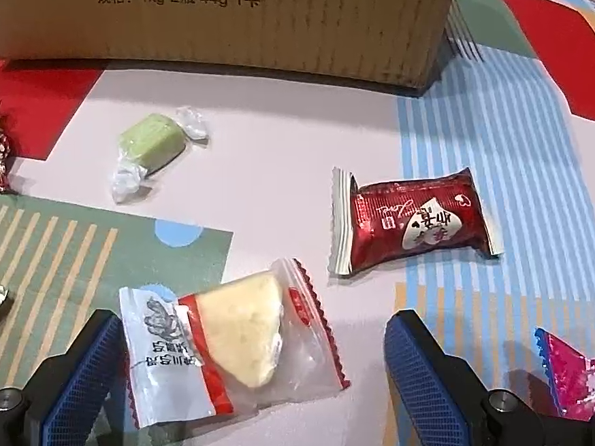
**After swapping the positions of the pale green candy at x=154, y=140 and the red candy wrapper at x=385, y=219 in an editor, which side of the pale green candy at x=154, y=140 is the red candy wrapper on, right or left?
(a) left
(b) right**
a

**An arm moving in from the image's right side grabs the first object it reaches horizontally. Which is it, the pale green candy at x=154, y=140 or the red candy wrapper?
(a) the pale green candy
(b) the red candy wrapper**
b

